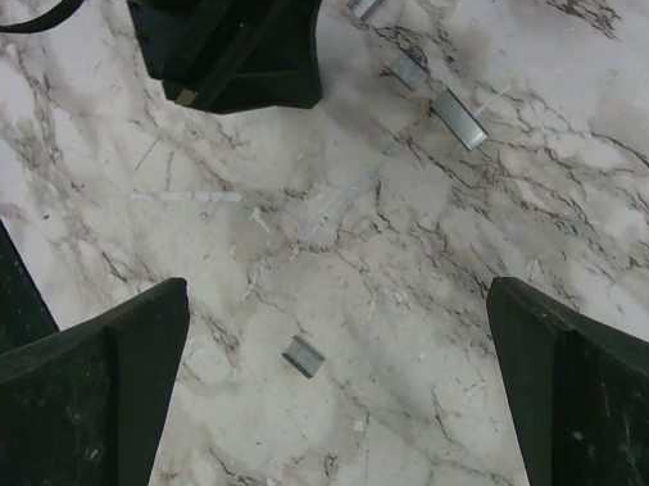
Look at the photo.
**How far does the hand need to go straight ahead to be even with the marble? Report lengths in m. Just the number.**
0.100

